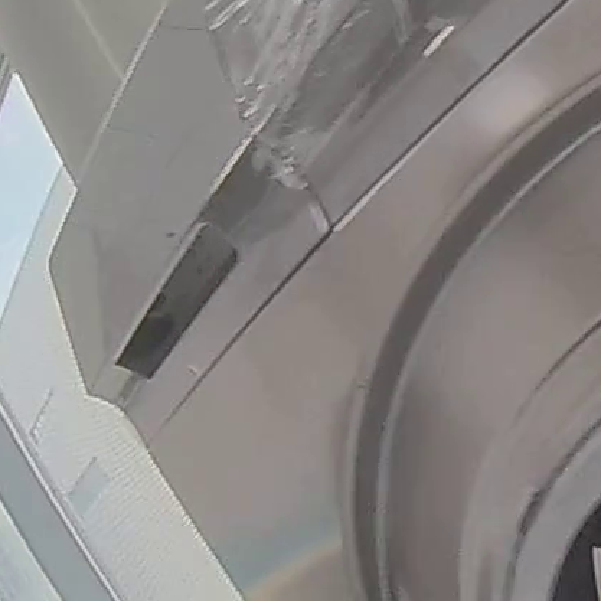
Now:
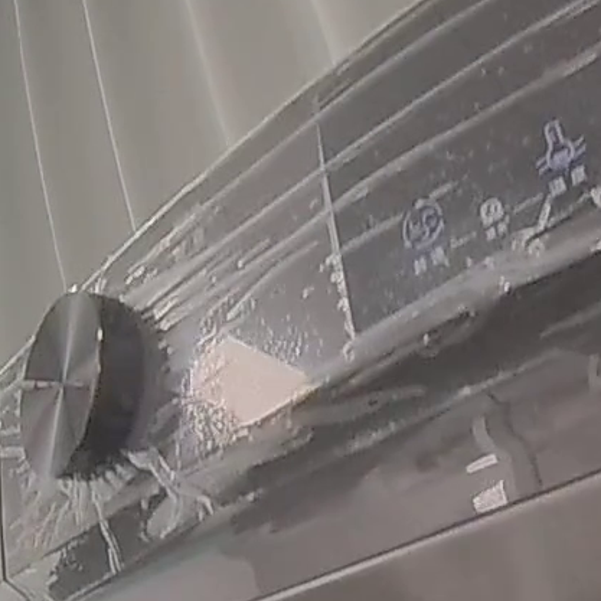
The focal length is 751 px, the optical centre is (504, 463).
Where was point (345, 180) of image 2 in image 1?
out of view
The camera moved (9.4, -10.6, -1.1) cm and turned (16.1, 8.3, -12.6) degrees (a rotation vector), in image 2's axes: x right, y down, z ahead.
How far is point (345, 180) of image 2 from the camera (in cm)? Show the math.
Match in image 1: out of view, so can't triangulate
Estimated depth ≈ 17.4 cm
